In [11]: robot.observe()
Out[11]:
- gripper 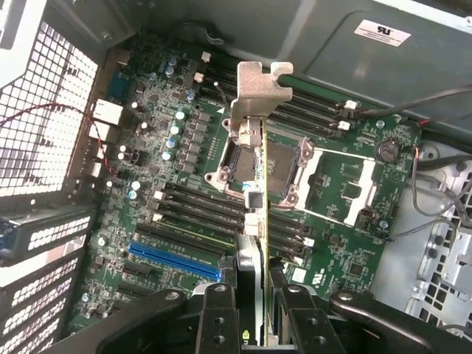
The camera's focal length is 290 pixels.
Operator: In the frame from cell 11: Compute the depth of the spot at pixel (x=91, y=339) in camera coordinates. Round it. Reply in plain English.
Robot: I'd estimate 3 in.
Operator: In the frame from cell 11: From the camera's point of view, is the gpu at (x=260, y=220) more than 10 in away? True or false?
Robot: False.
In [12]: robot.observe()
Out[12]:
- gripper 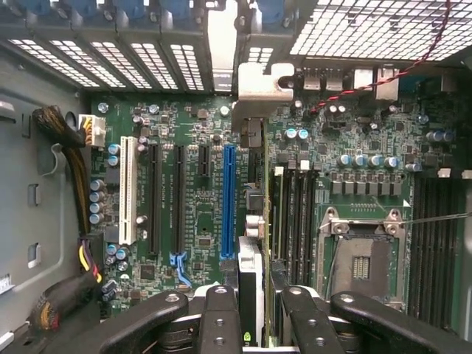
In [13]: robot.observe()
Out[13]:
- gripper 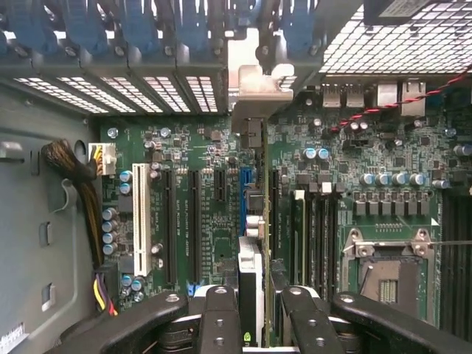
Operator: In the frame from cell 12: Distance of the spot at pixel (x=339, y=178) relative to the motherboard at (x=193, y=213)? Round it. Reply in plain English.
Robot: roughly 5 in
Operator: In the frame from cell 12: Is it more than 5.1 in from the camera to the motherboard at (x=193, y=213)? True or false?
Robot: True.
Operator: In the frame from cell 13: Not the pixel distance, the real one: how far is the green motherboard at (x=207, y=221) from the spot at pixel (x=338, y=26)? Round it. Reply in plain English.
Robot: Roughly 6 in.
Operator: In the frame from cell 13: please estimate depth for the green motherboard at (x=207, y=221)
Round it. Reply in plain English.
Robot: Its depth is about 9 in.
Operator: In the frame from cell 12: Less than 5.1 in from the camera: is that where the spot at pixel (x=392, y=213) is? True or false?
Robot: False.
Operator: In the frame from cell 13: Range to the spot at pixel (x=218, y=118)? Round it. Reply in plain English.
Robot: I'd say 9 in.
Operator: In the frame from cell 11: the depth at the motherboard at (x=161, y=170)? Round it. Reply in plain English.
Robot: The depth is 11 in.
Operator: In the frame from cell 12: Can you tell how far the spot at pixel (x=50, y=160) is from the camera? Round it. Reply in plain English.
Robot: 8 in, roughly.
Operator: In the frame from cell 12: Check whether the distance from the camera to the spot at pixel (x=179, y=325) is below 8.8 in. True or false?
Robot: True.
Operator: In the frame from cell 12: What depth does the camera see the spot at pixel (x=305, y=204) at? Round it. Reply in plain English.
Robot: 10 in.
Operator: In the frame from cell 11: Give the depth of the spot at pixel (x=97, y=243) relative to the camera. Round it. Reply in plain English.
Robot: The spot at pixel (x=97, y=243) sits about 11 in away.
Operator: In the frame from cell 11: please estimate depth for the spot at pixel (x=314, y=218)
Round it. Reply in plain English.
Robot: Approximately 11 in.
